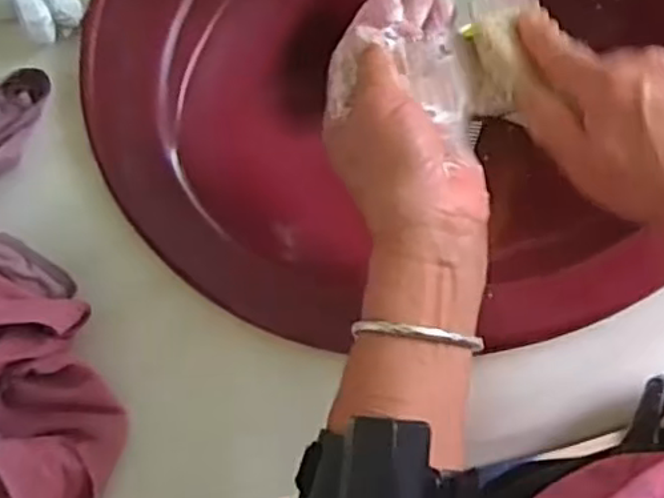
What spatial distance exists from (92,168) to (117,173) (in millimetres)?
20

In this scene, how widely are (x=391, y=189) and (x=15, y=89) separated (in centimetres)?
32.0

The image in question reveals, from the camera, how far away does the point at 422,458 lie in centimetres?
30.6

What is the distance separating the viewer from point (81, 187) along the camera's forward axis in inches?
20.53

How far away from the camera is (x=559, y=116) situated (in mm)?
364

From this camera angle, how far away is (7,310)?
1.512 feet

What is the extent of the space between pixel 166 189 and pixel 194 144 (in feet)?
0.12

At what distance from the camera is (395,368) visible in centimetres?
34.4

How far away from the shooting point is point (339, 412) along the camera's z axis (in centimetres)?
35.6

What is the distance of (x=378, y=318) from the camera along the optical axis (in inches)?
13.67

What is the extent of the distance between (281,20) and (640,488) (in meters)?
0.42

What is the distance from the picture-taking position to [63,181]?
521mm

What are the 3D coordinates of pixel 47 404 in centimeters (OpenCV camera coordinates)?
(-16.1, 8.8, 47.9)

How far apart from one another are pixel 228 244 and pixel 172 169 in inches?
2.49

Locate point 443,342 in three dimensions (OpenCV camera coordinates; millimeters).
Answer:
(53, 42, 353)

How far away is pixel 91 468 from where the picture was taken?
0.47 metres

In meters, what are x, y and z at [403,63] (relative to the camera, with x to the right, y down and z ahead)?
(0.040, -0.100, 0.405)
